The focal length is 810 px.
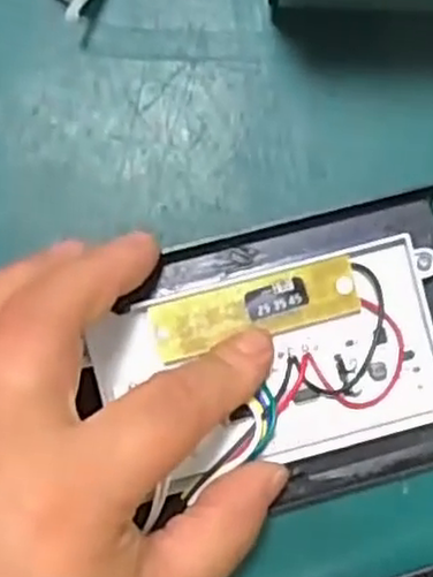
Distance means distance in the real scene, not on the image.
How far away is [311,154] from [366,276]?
0.045m

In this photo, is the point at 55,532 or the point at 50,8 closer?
the point at 55,532

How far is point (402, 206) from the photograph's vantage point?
0.264 meters

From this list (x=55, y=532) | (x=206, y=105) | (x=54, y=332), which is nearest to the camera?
(x=55, y=532)

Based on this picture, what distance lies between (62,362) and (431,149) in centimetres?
13.8

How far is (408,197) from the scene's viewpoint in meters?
0.265

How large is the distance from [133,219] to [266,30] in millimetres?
76

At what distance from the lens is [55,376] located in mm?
216

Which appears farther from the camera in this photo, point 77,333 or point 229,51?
point 229,51

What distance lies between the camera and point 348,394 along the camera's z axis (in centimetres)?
25.0

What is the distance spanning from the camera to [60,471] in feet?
0.659

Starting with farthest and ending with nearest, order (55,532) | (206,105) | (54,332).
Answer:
(206,105) → (54,332) → (55,532)

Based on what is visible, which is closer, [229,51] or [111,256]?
[111,256]

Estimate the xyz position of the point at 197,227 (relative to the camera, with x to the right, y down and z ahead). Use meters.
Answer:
(-0.006, -0.019, 0.267)

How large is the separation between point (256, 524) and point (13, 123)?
149mm

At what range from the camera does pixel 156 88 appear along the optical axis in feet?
0.888

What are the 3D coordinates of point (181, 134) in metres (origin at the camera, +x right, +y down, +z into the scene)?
(-0.011, -0.049, 0.269)

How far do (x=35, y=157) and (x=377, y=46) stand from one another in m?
0.117

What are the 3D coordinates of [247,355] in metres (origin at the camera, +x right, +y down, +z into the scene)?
(0.009, 0.020, 0.244)

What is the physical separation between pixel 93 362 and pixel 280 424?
0.201ft

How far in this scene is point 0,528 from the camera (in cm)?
19.6

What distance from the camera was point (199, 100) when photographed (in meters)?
0.270

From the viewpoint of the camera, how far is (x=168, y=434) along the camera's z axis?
21.4 centimetres
